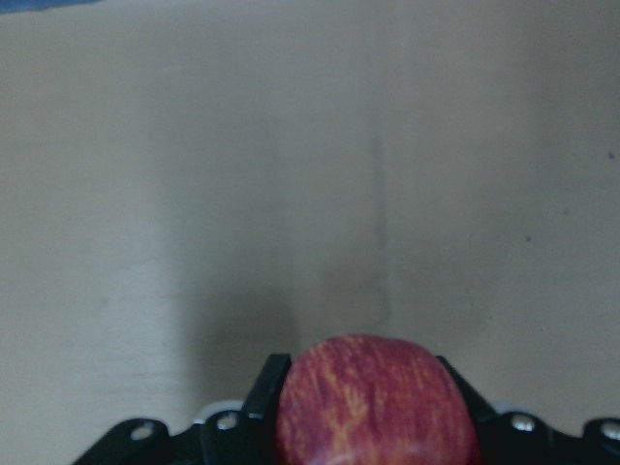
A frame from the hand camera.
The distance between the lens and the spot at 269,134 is 7.5 inches.
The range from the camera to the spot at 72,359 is 8.2 inches.
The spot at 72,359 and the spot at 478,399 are 7.1 inches apart.
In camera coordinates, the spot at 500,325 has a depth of 7.6 inches.
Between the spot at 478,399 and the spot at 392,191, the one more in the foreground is the spot at 478,399.
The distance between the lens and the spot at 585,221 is 7.3 inches.
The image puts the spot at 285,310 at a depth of 7.8 inches.
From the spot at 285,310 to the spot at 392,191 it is 2.7 inches.
